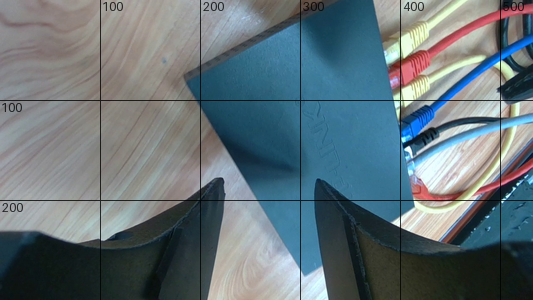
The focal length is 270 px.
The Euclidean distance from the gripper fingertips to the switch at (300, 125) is 0.038 meters.
